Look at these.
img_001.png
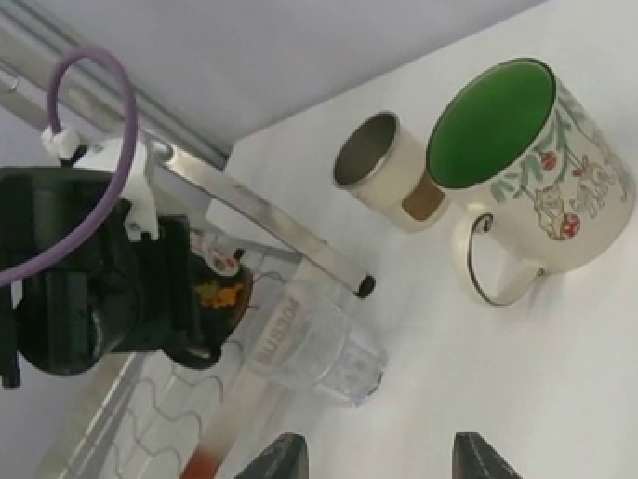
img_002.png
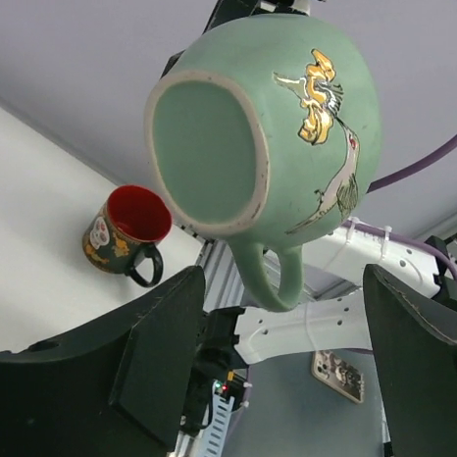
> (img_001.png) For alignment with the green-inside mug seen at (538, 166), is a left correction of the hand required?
No
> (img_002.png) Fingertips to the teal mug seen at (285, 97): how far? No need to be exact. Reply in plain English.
roughly 0.07 meters
